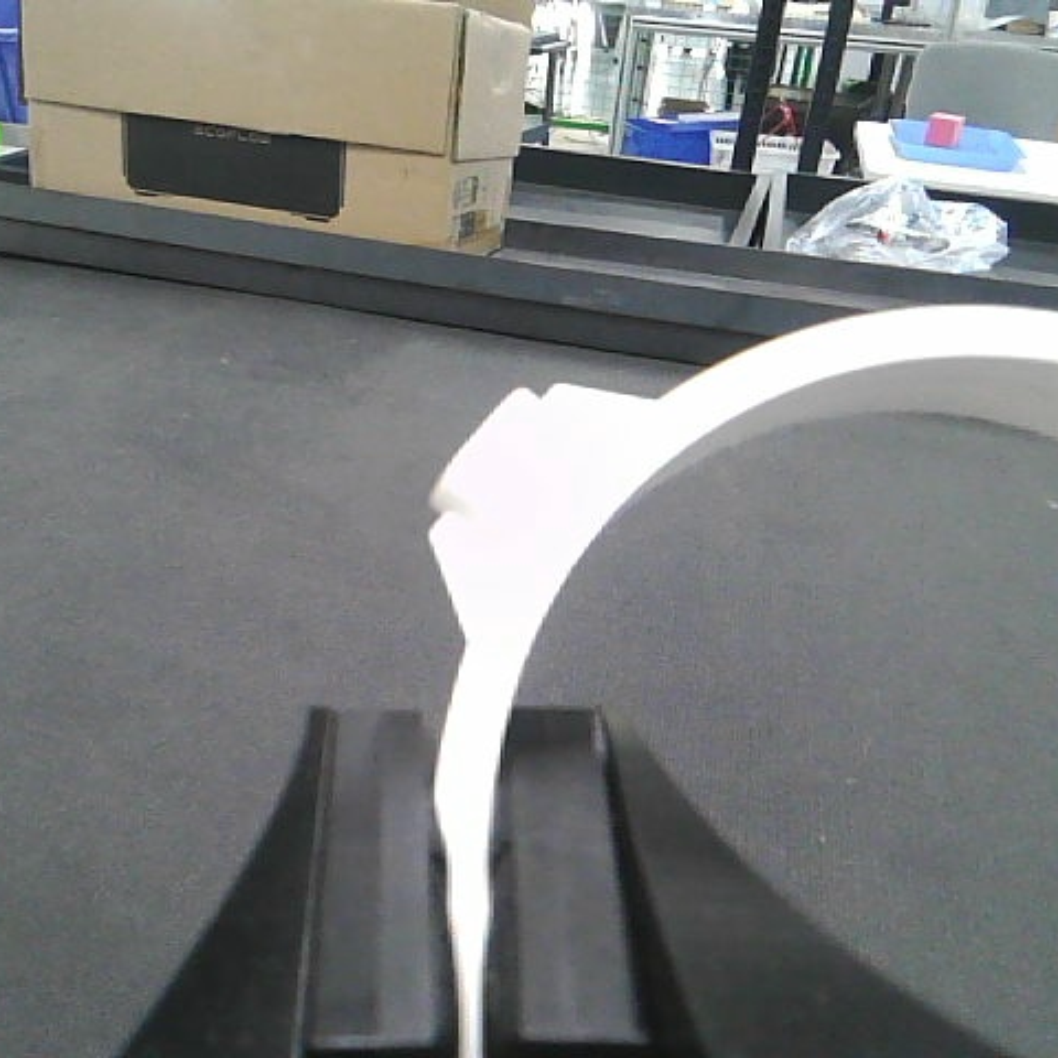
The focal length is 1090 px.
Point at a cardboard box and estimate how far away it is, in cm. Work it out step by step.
Position in the image: (329, 115)
Endpoints: (31, 125), (521, 125)
Size in the image = 521 − 31 = 490 px
Physical size ≈ 50.5 cm
Distance = focal length × physical size ÷ size in the image = 1090 × 50.5 ÷ 490 = 112.3 cm
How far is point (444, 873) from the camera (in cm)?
9.4
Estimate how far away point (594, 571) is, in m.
0.71
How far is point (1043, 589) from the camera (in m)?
0.72
